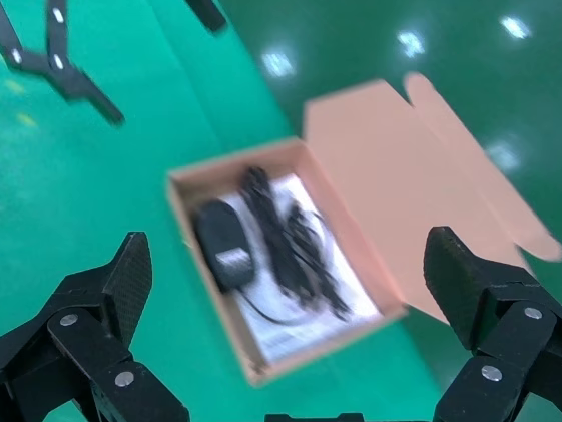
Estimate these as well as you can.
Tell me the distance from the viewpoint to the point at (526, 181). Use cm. Roughly 62.8 centimeters from the viewpoint.
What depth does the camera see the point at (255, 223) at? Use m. It's 0.540 meters away.
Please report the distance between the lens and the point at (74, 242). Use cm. Maybe 48.0 centimeters.
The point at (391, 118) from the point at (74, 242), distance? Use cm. Close to 43.6 centimeters.
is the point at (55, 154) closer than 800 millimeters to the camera yes
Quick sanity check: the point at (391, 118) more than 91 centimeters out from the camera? no
